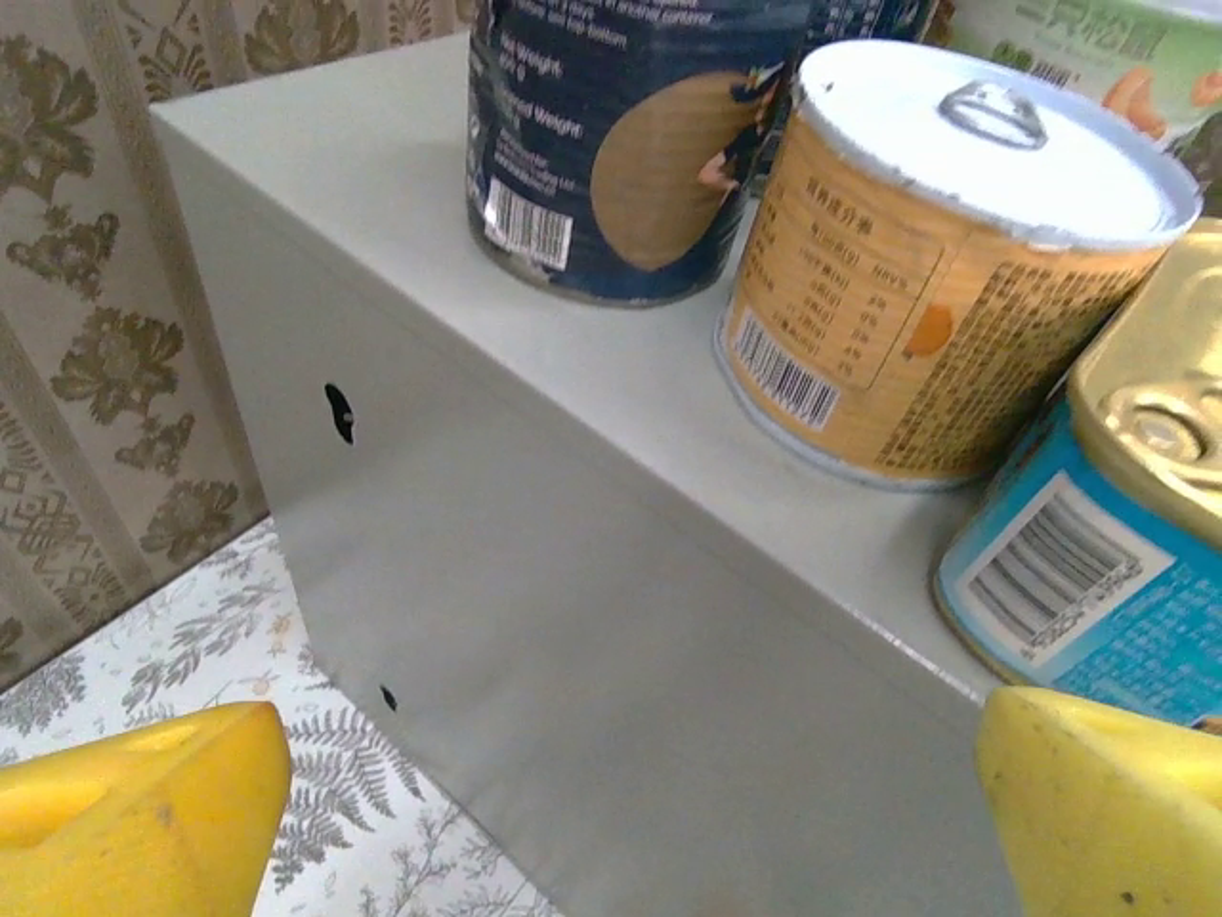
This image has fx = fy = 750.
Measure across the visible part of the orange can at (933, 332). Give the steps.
True span ~ 9.4 cm
Opposite edges: (883, 484), (1020, 73)
Apparent span = sqrt((1020 - 883)**2 + (484 - 73)**2) = 433 px
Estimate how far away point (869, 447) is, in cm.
14.9
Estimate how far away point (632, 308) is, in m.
0.182
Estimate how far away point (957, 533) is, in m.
0.140
